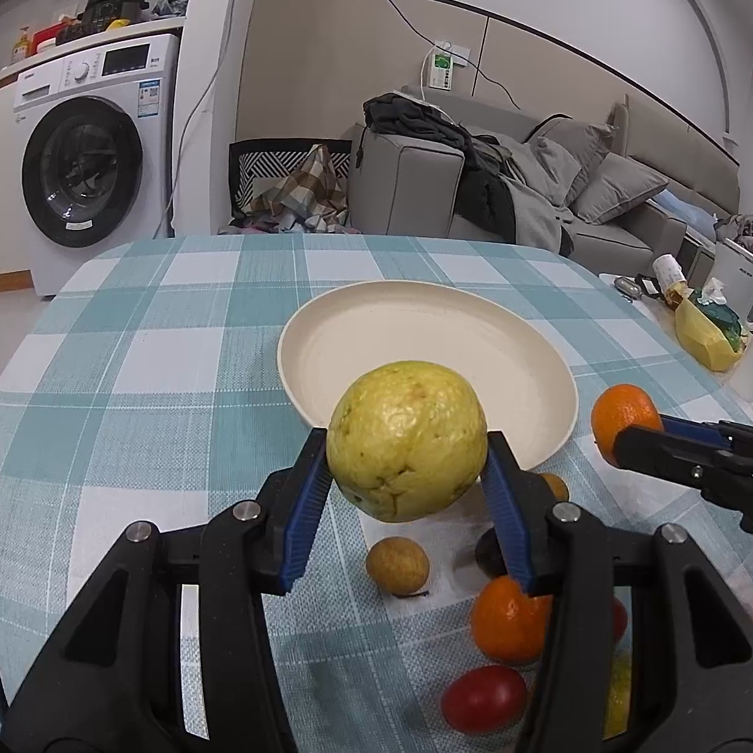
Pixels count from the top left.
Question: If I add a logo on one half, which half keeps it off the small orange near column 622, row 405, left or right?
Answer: left

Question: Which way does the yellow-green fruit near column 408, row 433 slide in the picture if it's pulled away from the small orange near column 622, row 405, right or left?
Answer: left

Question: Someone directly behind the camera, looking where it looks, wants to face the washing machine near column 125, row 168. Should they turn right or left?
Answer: left

